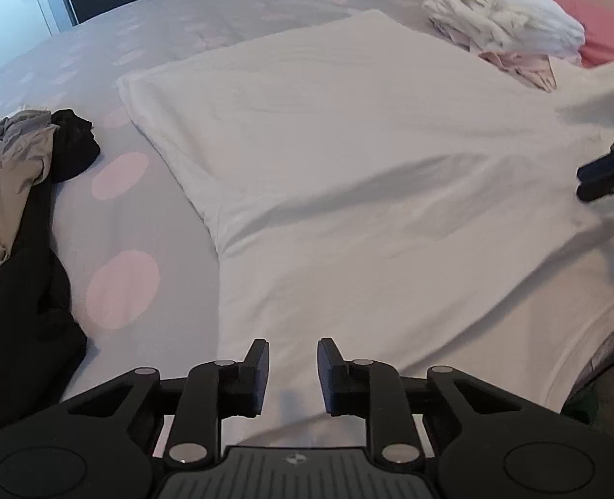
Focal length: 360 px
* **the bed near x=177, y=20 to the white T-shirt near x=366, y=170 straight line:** 81 centimetres
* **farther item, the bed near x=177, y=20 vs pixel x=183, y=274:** The bed near x=177, y=20
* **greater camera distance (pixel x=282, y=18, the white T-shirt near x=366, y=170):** Pixel x=282, y=18
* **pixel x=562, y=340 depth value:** 22 centimetres
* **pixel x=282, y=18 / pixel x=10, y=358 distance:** 76 centimetres
